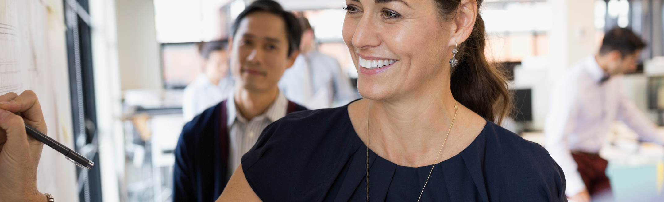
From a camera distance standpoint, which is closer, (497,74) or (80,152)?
(497,74)

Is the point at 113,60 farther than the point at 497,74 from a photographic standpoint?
Yes

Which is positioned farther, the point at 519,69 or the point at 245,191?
the point at 519,69

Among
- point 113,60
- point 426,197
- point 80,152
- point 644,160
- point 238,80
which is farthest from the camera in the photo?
point 113,60

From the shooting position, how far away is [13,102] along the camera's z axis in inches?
31.2

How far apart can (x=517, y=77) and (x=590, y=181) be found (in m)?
4.00

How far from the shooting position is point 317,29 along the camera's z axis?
1227cm

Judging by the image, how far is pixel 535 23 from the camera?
13.1m

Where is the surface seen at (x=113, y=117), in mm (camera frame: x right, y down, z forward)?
(-1821, 141, 4558)

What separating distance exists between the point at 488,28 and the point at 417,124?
59 centimetres

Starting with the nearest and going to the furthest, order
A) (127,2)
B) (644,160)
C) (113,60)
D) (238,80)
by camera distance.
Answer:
(238,80)
(644,160)
(113,60)
(127,2)

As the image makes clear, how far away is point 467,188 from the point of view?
1150 mm

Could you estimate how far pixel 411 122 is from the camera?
1.22 m

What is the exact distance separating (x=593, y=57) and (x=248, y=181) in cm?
304

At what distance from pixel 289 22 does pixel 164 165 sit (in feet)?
11.1

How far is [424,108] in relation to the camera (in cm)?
122

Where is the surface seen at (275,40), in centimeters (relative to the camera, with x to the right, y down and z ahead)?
(-19, -21, 188)

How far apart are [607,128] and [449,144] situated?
2.87 metres

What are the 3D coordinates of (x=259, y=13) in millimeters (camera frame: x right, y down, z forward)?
(-247, -297, 1874)

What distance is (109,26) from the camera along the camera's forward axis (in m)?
5.59

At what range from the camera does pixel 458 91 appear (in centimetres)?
141

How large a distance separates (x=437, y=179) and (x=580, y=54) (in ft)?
17.2

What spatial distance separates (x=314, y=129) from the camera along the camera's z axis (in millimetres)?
1241
